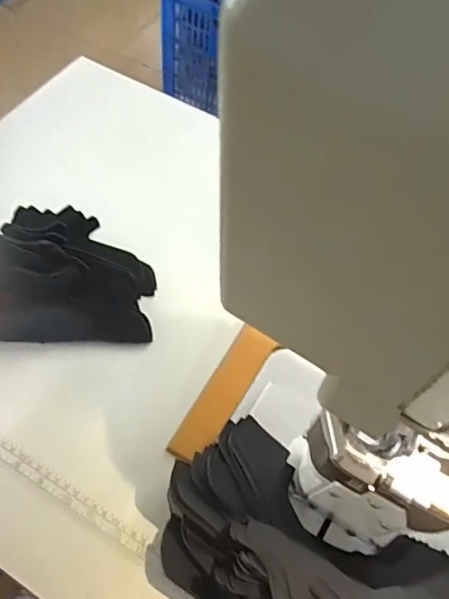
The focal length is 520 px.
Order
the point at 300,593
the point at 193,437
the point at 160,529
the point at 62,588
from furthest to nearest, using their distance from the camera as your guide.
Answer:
the point at 193,437, the point at 160,529, the point at 62,588, the point at 300,593

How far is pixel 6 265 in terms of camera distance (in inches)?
18.60

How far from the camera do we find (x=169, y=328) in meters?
0.50

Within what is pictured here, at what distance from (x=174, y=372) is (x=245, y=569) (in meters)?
0.19

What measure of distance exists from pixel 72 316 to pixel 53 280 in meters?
0.04

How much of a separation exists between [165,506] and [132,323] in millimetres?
175

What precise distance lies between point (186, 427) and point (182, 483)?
0.243 feet

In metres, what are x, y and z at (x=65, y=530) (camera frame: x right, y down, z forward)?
(-0.128, 0.186, 0.388)

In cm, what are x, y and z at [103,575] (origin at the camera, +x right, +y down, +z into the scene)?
(-9.4, 21.6, 37.5)

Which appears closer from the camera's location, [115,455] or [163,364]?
[115,455]

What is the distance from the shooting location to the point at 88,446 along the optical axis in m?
0.44

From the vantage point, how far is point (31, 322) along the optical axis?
463mm

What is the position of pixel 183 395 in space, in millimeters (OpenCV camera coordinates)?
(-38, 90, 468)

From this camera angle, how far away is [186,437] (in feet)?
1.46

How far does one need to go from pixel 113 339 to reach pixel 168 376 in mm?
65

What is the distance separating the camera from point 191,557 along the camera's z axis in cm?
37.3

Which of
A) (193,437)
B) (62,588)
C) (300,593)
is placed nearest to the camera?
(300,593)

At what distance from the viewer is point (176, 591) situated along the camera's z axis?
37.7cm

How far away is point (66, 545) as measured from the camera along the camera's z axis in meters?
0.38

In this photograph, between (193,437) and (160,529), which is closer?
(160,529)

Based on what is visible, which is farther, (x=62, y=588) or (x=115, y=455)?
(x=115, y=455)

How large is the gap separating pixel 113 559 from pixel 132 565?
16 millimetres

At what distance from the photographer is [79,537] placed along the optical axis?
15.28 inches
